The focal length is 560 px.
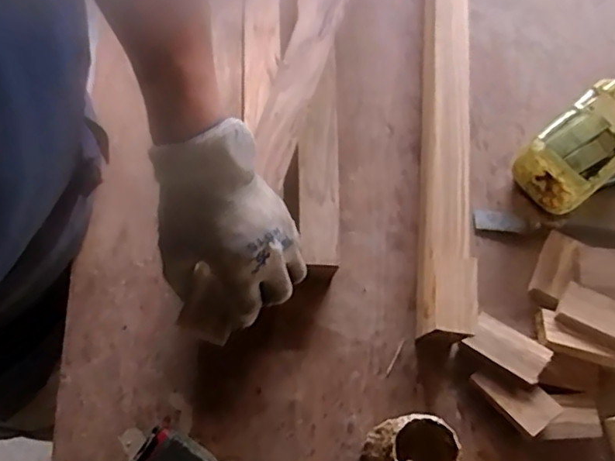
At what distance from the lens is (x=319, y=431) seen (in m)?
0.548

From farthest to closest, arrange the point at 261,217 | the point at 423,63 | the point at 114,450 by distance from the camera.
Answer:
the point at 423,63
the point at 114,450
the point at 261,217

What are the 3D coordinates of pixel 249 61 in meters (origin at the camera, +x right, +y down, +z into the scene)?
(-0.070, -0.194, 0.659)

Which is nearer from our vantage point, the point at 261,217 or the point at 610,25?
the point at 261,217

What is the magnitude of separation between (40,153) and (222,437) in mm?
337

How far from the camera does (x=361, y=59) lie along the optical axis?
0.752 meters

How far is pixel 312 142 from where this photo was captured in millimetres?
638

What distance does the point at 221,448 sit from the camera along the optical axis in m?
0.521

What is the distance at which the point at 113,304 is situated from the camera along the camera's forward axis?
1.849 feet

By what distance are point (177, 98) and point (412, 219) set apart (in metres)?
0.348

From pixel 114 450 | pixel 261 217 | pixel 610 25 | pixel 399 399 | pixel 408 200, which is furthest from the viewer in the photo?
pixel 610 25

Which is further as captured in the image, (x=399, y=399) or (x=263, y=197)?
(x=399, y=399)

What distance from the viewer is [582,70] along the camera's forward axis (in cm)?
77.6

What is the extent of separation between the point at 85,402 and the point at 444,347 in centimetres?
37.6

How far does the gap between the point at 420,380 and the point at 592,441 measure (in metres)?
0.183

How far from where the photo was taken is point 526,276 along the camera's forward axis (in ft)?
2.102

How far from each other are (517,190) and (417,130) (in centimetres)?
14.0

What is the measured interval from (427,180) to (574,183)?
15.3cm

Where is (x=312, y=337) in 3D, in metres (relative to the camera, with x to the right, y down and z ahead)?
(0.004, 0.115, 0.584)

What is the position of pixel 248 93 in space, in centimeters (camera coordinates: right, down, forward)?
(-6.8, -15.3, 63.7)

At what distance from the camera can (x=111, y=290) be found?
569 millimetres

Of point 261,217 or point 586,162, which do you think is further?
point 586,162

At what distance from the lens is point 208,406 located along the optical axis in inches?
21.03
